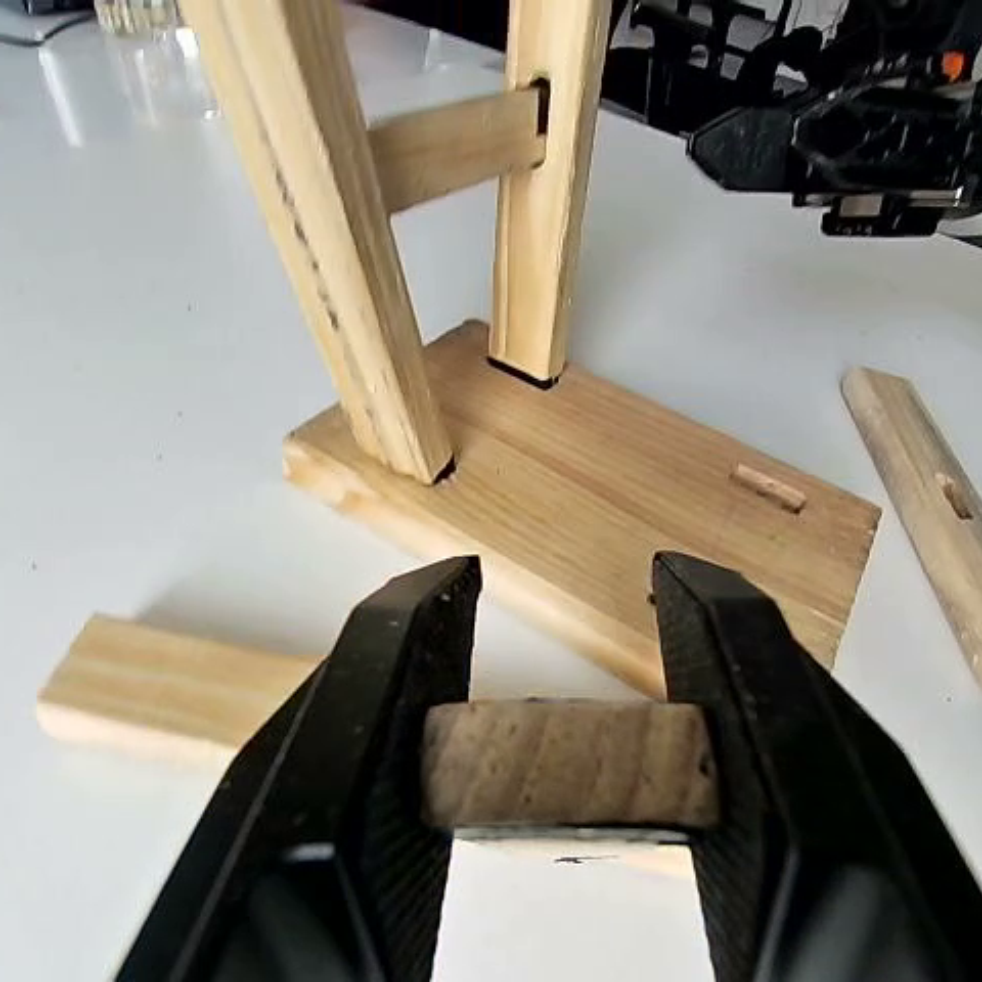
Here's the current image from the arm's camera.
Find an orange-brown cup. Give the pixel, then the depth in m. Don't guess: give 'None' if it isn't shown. None
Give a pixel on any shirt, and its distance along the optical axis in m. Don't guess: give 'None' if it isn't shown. None
wondering how long the short crossbar at (569, 764) is
Roughly is fine. Answer in a sentence. Don't guess: give 'None' if it isn't shown. The span of the short crossbar at (569, 764) along its longest direction is 0.03 m.
